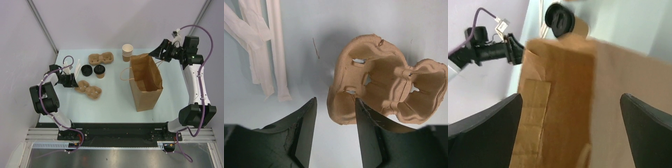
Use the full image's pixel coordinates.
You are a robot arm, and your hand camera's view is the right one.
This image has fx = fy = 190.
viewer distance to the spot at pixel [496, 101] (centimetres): 101.5
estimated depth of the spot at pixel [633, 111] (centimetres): 11.8
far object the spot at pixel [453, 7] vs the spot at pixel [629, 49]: spot at pixel [453, 7]
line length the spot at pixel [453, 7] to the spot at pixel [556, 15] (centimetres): 48.9
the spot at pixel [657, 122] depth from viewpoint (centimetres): 8.4
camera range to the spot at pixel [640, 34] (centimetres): 44.4
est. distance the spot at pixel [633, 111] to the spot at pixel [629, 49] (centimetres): 38.8
